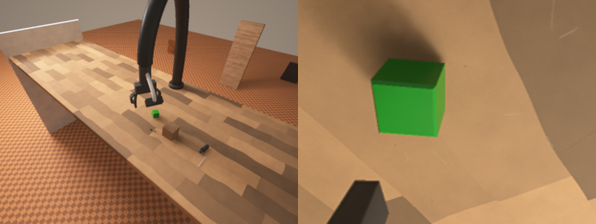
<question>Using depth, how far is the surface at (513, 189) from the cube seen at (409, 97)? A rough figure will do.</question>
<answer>10 centimetres</answer>
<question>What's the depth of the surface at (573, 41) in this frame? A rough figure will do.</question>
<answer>13 centimetres</answer>
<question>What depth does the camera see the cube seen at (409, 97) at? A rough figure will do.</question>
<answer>13 centimetres</answer>
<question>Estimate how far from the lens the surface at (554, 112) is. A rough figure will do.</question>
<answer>16 centimetres</answer>
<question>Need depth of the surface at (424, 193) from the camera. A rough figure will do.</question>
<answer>20 centimetres</answer>
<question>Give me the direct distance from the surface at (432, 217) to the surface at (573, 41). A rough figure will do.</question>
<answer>16 centimetres</answer>
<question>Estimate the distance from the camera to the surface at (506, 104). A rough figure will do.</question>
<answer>16 centimetres</answer>
